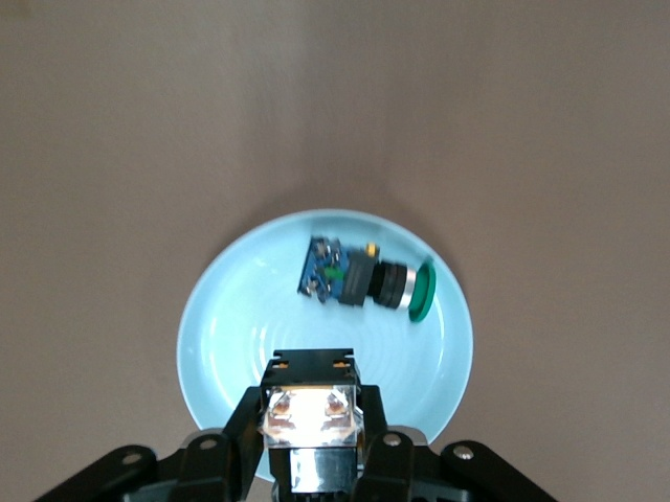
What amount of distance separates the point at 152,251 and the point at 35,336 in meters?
0.09

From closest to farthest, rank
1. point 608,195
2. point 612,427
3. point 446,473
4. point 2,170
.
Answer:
point 446,473, point 2,170, point 608,195, point 612,427

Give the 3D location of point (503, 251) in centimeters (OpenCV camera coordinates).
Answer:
(10.9, -0.3, 26.8)

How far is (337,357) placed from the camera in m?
0.16

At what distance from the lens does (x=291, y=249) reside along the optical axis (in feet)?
0.83

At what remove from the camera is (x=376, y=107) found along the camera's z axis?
24.6 centimetres

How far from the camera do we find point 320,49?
0.779 feet

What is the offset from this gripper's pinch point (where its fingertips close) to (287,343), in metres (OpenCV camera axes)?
(-0.023, -0.005, 0.100)

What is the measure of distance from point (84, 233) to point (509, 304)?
0.28 metres

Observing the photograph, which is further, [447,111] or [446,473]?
[447,111]

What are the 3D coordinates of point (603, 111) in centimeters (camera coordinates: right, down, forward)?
(17.0, -9.3, 25.8)

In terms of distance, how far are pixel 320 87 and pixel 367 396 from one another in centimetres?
17.9

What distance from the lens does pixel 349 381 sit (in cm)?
14.6

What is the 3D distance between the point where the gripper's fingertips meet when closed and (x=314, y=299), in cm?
10.2

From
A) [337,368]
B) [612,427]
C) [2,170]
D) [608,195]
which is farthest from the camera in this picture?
[612,427]

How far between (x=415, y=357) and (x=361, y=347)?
0.04 meters

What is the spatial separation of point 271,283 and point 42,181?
0.15 meters

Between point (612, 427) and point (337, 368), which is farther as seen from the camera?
point (612, 427)

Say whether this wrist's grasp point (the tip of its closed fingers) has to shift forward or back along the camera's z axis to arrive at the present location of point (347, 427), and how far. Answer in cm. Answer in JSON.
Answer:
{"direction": "back", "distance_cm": 2.4}

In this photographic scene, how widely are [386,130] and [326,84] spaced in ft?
0.15

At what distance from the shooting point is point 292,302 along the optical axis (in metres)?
0.26

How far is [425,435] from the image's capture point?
27.5cm

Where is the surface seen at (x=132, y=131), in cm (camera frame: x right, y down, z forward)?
(-12.1, -7.3, 23.6)

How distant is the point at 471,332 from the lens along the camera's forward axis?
0.836 ft

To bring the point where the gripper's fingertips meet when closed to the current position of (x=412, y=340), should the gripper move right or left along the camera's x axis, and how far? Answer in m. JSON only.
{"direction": "right", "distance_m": 0.060}

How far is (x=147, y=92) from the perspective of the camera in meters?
0.23

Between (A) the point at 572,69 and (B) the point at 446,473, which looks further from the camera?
(A) the point at 572,69
